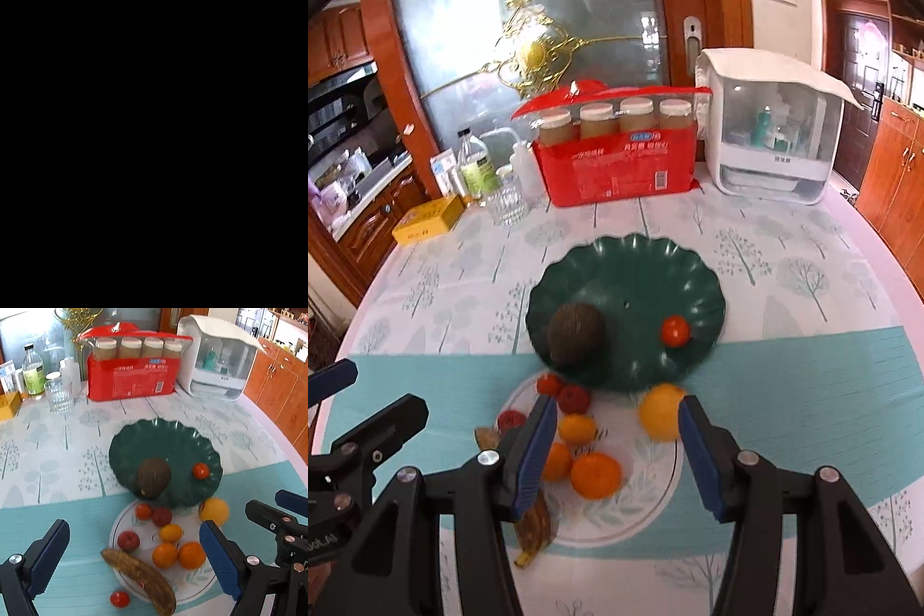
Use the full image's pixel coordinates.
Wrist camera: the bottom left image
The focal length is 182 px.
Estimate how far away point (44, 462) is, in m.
0.368
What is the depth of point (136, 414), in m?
0.491
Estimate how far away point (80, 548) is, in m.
0.268
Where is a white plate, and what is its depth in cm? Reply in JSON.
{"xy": [195, 589], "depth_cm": 23.6}
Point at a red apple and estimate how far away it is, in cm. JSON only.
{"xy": [128, 540], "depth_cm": 25.8}
